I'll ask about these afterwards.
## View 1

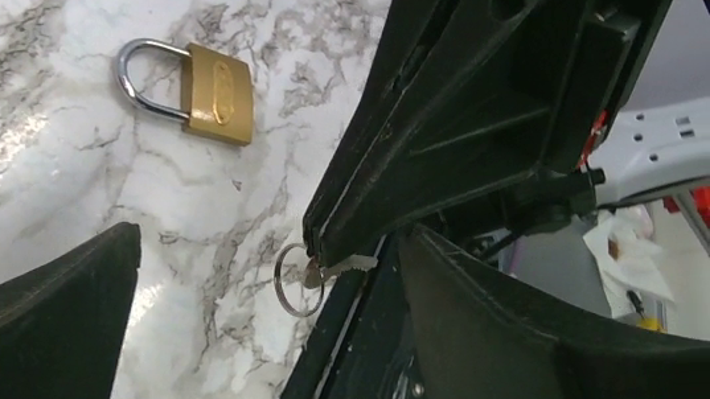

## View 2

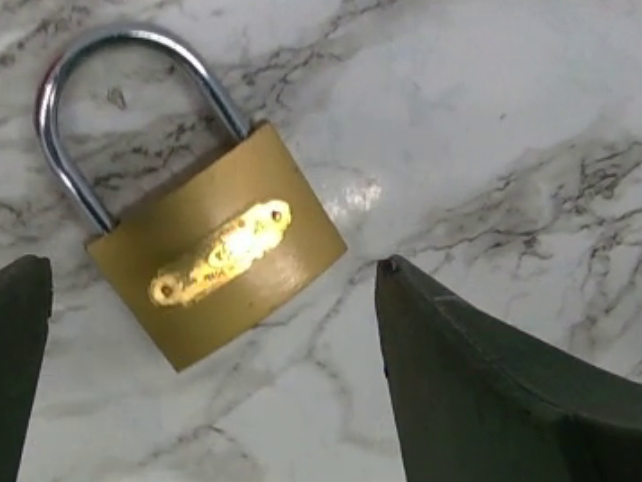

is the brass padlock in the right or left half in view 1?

left

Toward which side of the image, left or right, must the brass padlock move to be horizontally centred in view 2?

right

